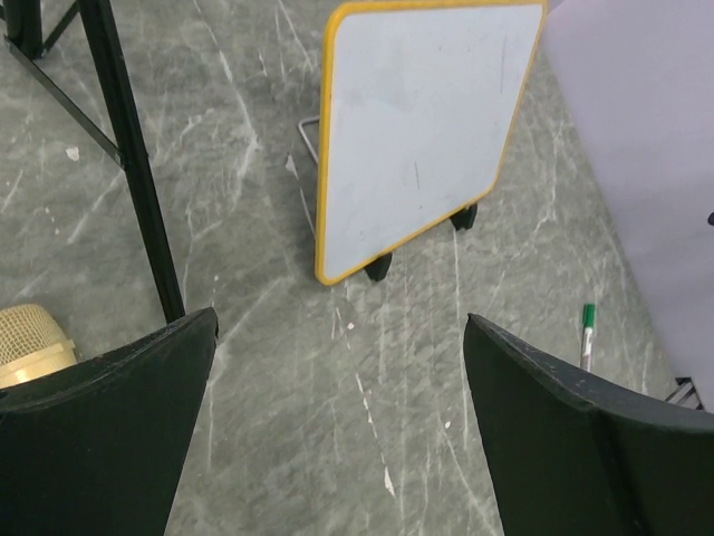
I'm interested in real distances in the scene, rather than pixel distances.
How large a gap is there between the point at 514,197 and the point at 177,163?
1.466ft

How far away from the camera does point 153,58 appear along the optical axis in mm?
370

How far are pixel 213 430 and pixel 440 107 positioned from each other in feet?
1.032

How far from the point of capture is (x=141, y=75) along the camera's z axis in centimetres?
36.0

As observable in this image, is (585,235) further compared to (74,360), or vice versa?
(585,235)

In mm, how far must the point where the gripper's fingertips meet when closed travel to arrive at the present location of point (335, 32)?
189

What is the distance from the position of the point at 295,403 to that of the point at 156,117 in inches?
10.25

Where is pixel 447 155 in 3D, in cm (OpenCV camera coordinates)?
(8.9, -11.1, 42.2)

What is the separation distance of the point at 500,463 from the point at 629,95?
836 mm

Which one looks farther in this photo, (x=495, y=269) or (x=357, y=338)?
(x=495, y=269)

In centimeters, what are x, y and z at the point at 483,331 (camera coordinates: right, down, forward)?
(3.7, 1.7, 12.6)

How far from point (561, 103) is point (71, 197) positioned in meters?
0.778

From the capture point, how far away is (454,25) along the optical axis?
33.4 centimetres

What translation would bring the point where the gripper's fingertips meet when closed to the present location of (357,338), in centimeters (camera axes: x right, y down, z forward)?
(0.8, 4.5, 25.4)

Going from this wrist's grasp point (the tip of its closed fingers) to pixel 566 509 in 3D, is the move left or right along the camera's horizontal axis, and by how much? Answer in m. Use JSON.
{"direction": "right", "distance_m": 0.043}

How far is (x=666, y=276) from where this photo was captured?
73.7cm

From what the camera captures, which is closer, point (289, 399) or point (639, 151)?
point (289, 399)

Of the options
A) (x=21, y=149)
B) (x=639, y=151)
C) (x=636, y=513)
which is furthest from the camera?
(x=639, y=151)

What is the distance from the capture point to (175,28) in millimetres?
390

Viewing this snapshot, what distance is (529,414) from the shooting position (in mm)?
92

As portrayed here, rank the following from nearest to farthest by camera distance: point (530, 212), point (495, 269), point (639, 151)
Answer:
1. point (495, 269)
2. point (530, 212)
3. point (639, 151)

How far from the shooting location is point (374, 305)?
42.4 cm

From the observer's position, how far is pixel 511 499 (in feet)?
0.337

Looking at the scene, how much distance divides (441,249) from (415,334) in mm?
111

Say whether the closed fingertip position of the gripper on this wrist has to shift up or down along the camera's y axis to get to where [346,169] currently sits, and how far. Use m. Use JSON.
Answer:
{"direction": "up", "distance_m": 0.092}

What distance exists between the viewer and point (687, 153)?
0.689 m

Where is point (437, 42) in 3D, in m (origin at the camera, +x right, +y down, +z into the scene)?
(0.062, -0.173, 0.329)
